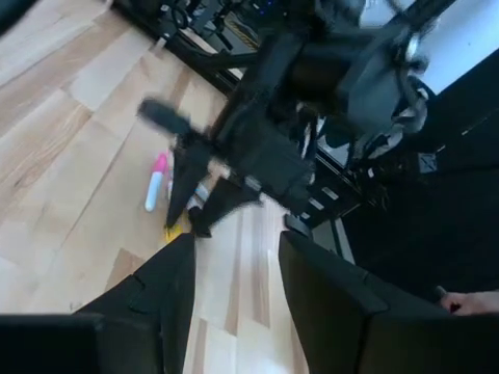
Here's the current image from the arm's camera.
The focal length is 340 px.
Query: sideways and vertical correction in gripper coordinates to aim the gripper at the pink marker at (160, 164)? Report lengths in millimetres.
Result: 69 to the left / 51 down
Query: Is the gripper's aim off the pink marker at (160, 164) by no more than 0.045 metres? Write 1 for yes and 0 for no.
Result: 0
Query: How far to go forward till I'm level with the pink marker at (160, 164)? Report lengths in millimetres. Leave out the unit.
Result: 284
